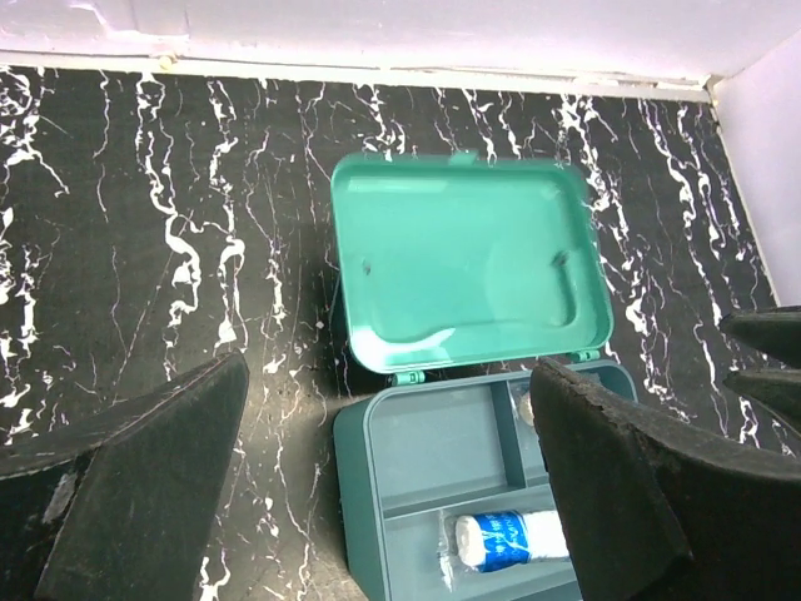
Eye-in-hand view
[request] How far do the fingertips need to slide left or right to match up with the blue-and-white bandage roll at pixel column 493, row 541? In millimetres, please. Count right as positive.
[reply] 66
[request] Suppose you drive the end effector forward by 340 mm. Would you still come up short of the lid at pixel column 468, row 256?
[reply] no
[request] In the photo, does the lid at pixel column 468, row 256 appear to the left of the hand?
[reply] no
